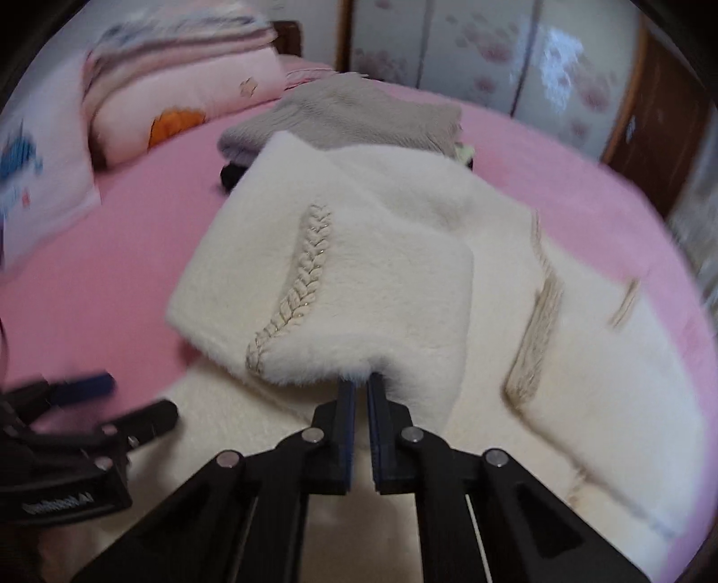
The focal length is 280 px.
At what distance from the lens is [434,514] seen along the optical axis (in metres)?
0.048

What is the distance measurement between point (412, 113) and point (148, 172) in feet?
1.608

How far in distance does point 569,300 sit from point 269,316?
0.923ft

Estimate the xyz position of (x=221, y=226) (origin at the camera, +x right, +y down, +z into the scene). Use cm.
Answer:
(-9.5, -5.8, 16.8)

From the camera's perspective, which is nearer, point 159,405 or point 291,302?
point 159,405

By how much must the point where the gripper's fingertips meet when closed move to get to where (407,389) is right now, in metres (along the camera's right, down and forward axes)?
(0.023, 0.003, 0.000)

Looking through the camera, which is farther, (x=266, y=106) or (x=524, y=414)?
(x=266, y=106)

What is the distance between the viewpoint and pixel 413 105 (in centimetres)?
34.6

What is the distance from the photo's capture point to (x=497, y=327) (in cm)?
19.4

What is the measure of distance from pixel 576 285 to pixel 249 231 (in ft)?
1.065

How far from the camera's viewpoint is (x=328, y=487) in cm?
6.5

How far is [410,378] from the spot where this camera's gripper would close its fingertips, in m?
0.024

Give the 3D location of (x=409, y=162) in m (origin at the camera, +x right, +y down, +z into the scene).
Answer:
(0.048, -0.139, 0.231)

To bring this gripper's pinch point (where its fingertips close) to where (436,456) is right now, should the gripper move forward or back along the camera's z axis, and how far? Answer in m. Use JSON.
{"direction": "back", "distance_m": 0.061}

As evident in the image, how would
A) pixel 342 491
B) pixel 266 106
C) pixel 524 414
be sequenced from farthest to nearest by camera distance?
pixel 266 106 → pixel 524 414 → pixel 342 491

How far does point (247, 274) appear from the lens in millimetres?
165

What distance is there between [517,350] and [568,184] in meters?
0.583

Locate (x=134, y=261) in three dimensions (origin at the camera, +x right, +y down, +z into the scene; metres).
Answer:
(-0.251, -0.054, 0.231)

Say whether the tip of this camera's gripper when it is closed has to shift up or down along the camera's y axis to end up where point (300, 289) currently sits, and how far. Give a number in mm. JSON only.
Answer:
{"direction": "up", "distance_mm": 48}

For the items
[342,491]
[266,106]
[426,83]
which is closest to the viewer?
[342,491]

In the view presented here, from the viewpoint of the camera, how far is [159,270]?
0.733 feet

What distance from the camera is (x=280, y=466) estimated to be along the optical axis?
6.4 centimetres

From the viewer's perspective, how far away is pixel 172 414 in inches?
4.62

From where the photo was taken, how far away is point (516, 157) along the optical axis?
1.655 feet

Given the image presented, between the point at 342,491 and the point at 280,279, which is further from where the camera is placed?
the point at 280,279

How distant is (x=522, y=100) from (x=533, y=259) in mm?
1816

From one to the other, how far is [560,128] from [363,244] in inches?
78.24
